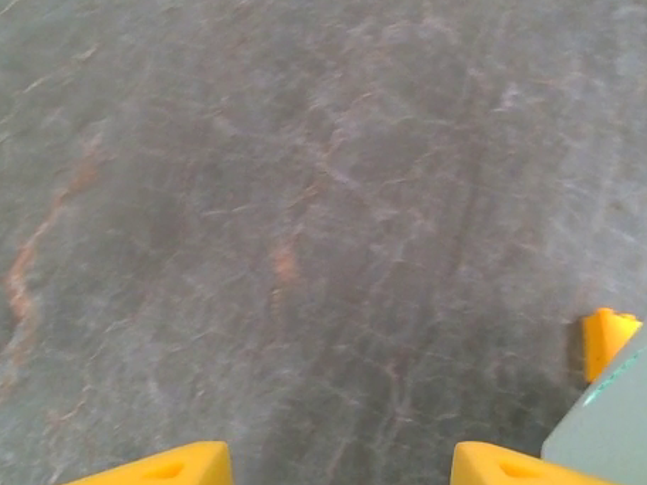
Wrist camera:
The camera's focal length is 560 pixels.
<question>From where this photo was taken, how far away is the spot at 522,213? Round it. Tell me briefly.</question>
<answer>Looking through the camera, the spot at 522,213 is about 13 inches away.</answer>
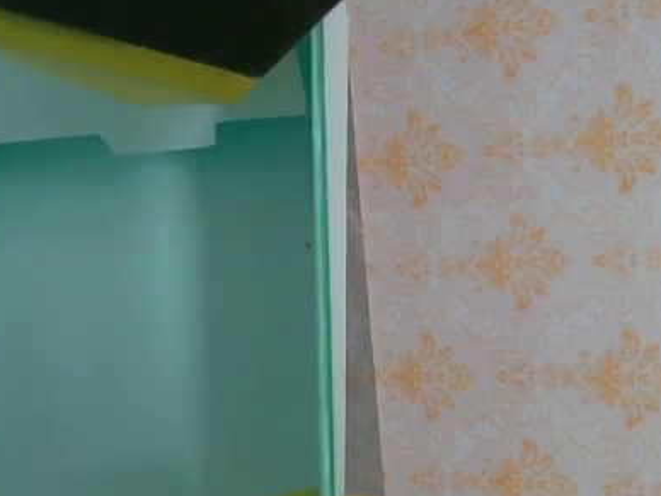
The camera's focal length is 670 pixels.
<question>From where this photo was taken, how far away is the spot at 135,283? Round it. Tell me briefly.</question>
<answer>Looking through the camera, the spot at 135,283 is about 6 inches away.</answer>
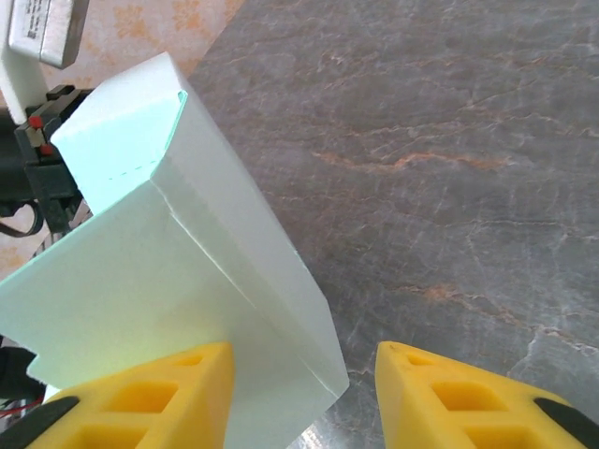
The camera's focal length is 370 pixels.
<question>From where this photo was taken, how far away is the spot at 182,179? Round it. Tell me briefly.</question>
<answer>Looking through the camera, the spot at 182,179 is about 3 inches away.</answer>
